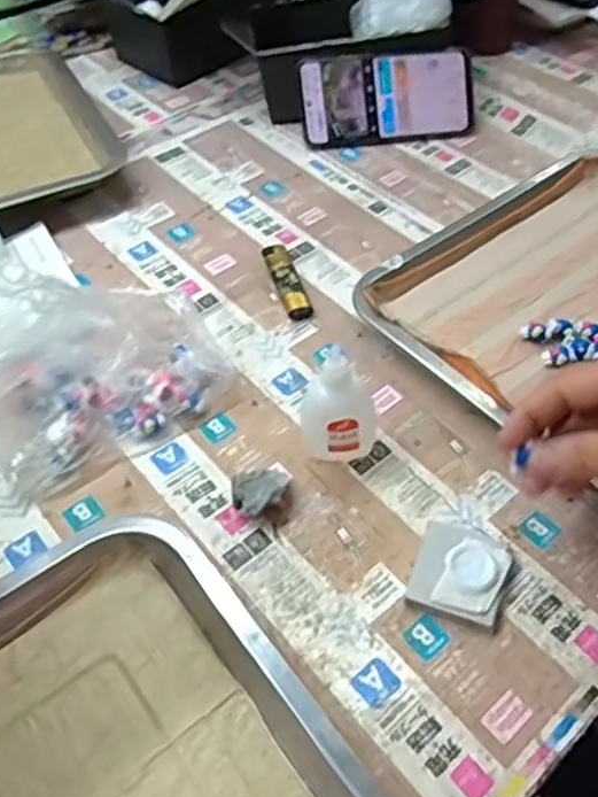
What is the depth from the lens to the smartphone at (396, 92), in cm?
68.1
